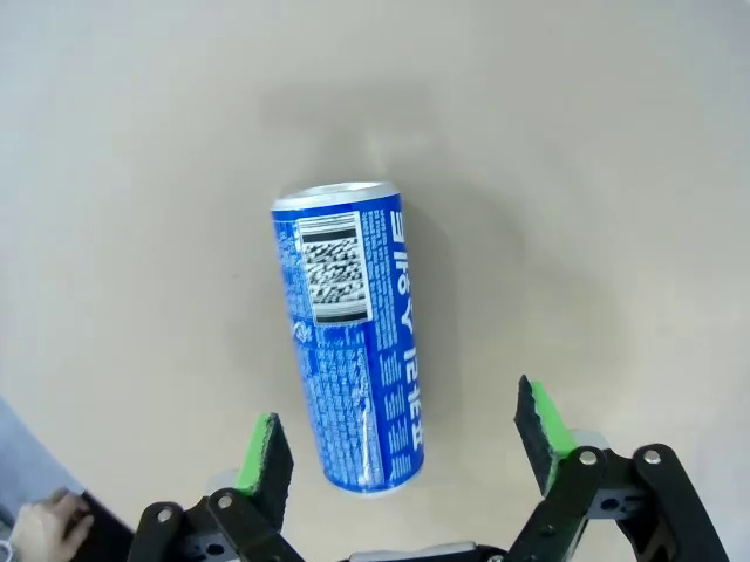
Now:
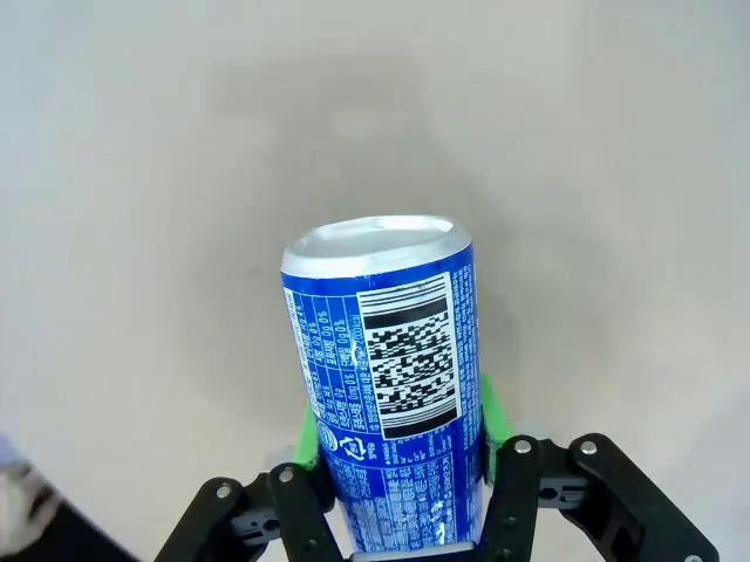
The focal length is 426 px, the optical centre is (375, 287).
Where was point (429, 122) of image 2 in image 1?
[363, 127]
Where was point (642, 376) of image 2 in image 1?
[616, 334]
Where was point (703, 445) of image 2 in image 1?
[705, 402]
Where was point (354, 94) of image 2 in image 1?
[298, 114]
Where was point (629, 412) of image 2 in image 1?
[611, 372]
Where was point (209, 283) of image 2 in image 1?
[207, 287]
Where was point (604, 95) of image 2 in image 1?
[521, 72]
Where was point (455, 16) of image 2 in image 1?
[372, 33]
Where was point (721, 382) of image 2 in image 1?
[710, 334]
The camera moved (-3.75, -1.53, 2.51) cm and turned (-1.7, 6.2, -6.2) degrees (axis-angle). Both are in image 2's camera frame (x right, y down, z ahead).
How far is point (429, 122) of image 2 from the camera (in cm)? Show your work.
Match in image 1: (363, 127)
Lens distortion: too large to triangulate
Estimated depth ≈ 15.3 cm
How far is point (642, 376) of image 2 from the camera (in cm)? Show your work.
Match in image 1: (616, 334)
Lens distortion: too large to triangulate
Estimated depth ≈ 19.1 cm
